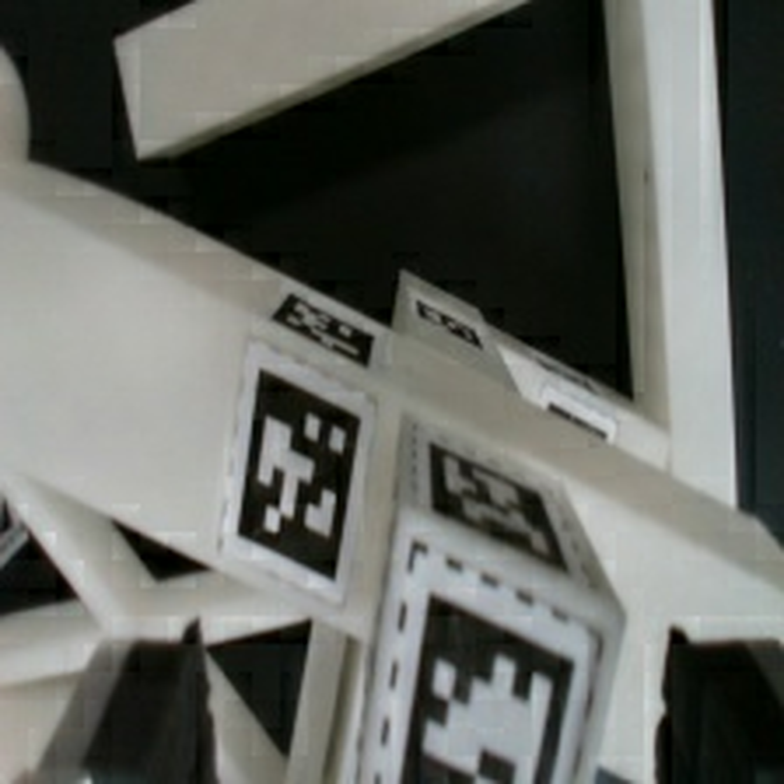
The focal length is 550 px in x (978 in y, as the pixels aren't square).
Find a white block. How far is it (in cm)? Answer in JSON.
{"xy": [204, 68], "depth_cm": 16.4}
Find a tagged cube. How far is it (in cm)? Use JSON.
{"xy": [498, 631], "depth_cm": 7.3}
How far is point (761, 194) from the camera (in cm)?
20.0
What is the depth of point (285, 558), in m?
0.110
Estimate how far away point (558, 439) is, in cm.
12.4
